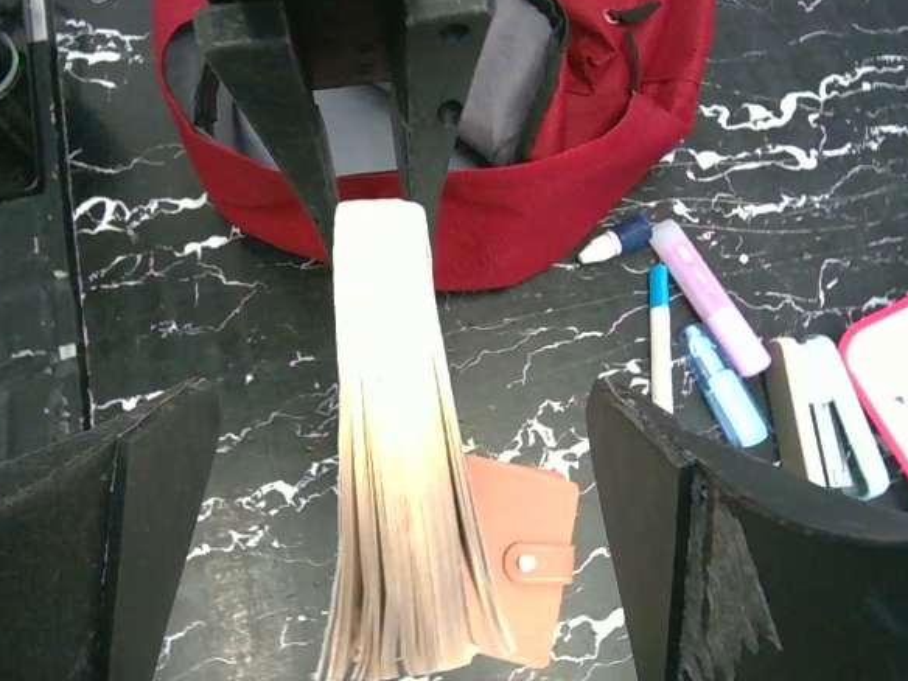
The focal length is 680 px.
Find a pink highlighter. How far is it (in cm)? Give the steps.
Pixel: (712, 303)
Endpoints: (656, 224), (760, 372)
Size in pixels = √((760 - 656)² + (372 - 224)²) = 181 px
Actual size ≈ 11.8 cm
Distance = focal length × actual size / size in pixels = 680 × 11.8 / 181 = 44.3 cm
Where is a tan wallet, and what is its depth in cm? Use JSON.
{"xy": [524, 495], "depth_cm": 39.6}
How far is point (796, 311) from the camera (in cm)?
46.4
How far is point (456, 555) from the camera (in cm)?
17.3
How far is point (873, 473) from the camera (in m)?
0.404
